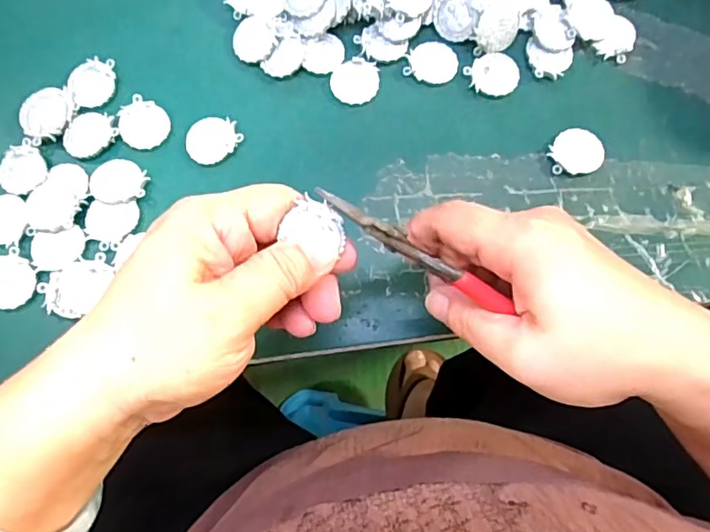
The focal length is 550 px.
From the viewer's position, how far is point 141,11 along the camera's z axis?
1.109 ft

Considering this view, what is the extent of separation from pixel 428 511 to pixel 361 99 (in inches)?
8.66

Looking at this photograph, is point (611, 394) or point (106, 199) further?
point (106, 199)

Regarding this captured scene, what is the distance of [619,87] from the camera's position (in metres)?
0.324

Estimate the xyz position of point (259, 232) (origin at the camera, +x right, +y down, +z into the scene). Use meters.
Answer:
(-0.037, -0.013, 0.212)

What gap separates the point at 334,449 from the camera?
1.190 feet

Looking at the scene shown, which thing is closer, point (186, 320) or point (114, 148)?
point (186, 320)

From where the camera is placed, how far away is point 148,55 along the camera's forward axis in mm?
328

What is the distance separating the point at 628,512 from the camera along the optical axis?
0.215m

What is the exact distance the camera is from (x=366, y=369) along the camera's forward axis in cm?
99.1

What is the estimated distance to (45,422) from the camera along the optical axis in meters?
0.181

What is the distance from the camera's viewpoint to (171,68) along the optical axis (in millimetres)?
325

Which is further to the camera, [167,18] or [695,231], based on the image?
[167,18]

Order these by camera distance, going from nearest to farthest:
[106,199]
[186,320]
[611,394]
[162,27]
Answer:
1. [186,320]
2. [611,394]
3. [106,199]
4. [162,27]

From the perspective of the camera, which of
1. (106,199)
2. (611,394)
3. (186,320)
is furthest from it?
(106,199)

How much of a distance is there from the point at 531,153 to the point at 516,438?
187 millimetres

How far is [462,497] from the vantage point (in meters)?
0.231

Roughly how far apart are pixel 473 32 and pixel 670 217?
15.3cm

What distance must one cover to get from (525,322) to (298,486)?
6.84 inches

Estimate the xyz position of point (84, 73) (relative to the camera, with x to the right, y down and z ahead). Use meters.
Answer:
(-0.159, -0.113, 0.320)

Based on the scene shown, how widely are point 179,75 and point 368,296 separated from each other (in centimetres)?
17.4

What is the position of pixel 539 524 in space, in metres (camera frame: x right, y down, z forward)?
(0.069, 0.096, 0.207)

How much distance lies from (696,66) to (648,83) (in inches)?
1.21
